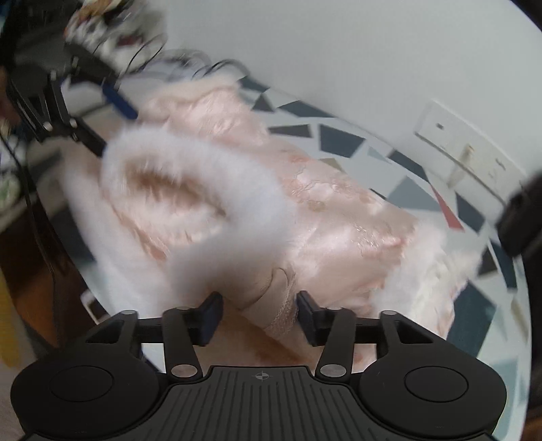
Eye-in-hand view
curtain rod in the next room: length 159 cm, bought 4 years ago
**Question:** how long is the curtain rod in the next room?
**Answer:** the curtain rod is 159 cm long.

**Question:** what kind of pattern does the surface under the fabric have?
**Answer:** it has a geometric pattern of triangles in white, grey and dark tones.

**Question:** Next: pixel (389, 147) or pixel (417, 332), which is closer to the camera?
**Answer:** Pixel (417, 332).

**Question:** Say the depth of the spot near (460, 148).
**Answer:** 16.0 in.

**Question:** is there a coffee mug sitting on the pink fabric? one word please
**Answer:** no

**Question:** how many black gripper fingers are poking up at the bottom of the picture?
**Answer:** two fingers

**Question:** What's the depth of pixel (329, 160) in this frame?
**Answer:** 15.3 in.

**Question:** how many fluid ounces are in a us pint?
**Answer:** there are 16 us fluid ounces in a us pint.

